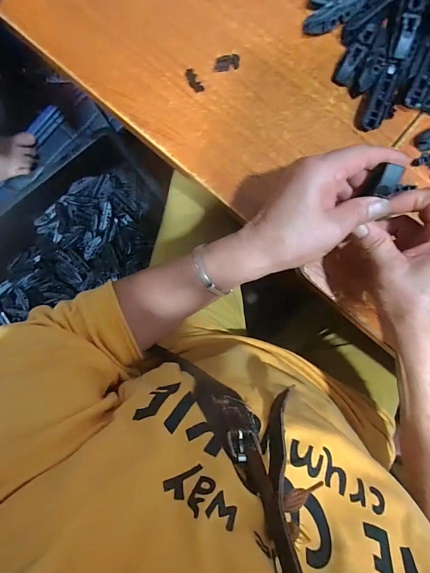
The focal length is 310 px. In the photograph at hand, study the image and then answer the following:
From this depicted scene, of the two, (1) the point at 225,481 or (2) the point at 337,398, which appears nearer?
(1) the point at 225,481

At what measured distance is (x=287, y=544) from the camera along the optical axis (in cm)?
16.4

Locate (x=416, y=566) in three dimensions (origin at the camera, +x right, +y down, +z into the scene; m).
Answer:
(0.131, 0.181, 0.202)

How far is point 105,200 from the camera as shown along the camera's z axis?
2.385 feet

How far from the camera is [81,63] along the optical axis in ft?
1.219

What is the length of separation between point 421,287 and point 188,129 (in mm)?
294

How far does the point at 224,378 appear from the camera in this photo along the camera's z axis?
0.940 ft

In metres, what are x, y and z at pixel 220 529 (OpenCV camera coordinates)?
(0.003, 0.128, 0.165)

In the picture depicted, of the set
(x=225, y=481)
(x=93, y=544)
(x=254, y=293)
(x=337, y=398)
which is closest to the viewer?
(x=93, y=544)

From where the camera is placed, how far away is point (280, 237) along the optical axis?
241 millimetres

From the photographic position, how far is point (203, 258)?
0.262 meters

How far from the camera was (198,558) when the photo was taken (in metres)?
0.149

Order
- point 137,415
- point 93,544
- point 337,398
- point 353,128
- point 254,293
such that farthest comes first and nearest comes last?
point 254,293
point 337,398
point 353,128
point 137,415
point 93,544

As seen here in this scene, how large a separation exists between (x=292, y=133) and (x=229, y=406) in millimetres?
304

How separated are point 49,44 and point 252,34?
0.793 feet

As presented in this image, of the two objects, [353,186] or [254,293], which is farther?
[254,293]

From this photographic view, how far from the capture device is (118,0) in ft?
1.234

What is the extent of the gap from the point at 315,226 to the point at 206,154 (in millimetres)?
188

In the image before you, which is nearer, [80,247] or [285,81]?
[285,81]

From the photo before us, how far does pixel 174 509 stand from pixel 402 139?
0.416 metres

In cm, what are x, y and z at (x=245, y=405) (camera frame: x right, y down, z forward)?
(2.5, 9.7, 25.4)

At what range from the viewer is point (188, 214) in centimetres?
45.3

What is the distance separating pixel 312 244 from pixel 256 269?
47mm
